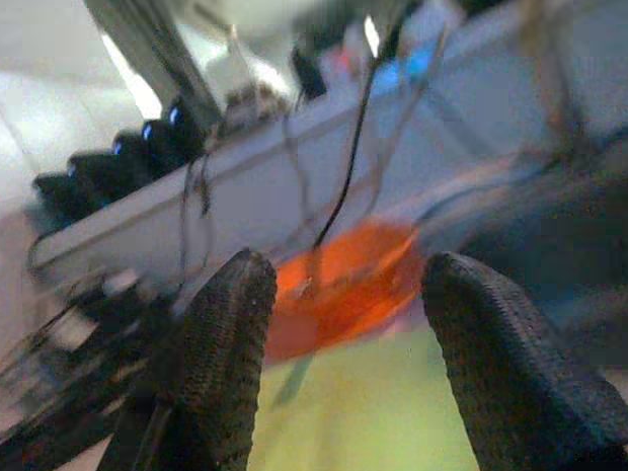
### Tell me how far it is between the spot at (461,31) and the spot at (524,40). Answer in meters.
0.085m

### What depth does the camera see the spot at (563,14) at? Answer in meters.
0.518m

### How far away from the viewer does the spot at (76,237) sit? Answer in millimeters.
700mm

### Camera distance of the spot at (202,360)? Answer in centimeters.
6.4cm

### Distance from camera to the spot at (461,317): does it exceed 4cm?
yes

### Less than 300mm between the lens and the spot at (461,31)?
no

